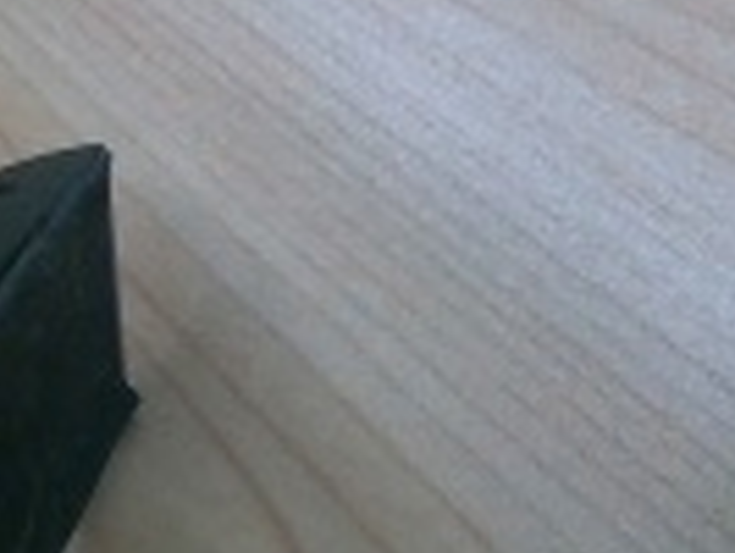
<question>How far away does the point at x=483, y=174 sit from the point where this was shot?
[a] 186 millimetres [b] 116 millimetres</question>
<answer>b</answer>
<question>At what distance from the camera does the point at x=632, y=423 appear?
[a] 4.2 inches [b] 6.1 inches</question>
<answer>a</answer>
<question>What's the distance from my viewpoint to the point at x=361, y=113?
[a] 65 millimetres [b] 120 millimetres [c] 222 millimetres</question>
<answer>b</answer>
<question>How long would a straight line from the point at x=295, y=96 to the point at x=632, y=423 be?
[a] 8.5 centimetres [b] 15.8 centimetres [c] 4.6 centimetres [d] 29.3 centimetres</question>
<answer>c</answer>
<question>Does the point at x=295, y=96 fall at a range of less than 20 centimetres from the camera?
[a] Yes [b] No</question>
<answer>a</answer>
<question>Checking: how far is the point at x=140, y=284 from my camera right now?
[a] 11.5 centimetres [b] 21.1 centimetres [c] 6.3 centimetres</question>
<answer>a</answer>
